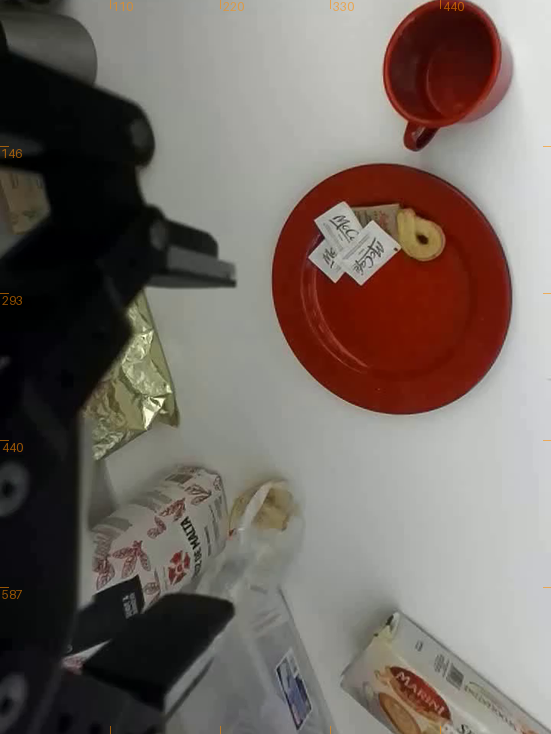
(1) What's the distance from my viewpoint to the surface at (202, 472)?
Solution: about 76.0 centimeters
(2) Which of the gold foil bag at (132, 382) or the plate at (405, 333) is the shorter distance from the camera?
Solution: the plate
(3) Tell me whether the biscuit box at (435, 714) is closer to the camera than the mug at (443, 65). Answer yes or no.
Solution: no
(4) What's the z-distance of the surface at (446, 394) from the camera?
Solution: about 55.1 centimeters
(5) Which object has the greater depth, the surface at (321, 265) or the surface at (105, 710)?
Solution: the surface at (321, 265)
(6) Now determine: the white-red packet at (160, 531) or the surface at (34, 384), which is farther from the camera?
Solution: the white-red packet at (160, 531)
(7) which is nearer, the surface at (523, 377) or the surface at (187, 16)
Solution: the surface at (523, 377)
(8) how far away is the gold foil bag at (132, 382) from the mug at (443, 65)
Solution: about 52.0 centimeters
